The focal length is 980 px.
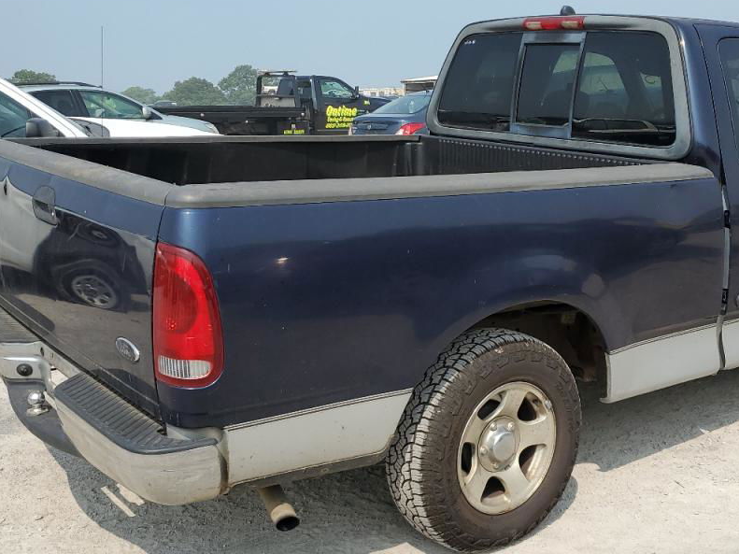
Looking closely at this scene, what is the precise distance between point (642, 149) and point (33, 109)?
458cm

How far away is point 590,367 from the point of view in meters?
3.97

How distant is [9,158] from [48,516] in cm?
141

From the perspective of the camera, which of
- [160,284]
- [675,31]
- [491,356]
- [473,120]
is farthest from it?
[473,120]

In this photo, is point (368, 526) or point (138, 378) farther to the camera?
point (368, 526)

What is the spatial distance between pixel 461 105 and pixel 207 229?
9.32 feet

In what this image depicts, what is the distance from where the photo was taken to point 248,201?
2.81 meters

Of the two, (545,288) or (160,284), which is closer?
(160,284)

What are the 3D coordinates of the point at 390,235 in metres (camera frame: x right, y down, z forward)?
(0.07, -0.13, 3.02)

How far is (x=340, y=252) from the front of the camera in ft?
9.61

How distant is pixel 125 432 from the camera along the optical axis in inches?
118

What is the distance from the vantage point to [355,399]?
3.07 metres

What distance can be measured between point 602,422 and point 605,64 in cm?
176

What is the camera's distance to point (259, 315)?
2.83 m

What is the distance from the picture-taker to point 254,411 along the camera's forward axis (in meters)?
2.91

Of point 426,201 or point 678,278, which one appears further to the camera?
point 678,278

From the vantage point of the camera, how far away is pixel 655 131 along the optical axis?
4.20 m

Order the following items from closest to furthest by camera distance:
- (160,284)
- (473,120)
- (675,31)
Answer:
(160,284) < (675,31) < (473,120)

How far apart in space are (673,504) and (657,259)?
102 cm

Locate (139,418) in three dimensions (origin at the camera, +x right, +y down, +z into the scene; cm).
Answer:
(-69, 43, 306)

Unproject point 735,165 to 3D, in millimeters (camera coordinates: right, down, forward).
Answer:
(1555, -474, 4066)

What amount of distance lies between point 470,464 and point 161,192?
56.5 inches

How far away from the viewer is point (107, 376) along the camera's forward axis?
10.7 ft
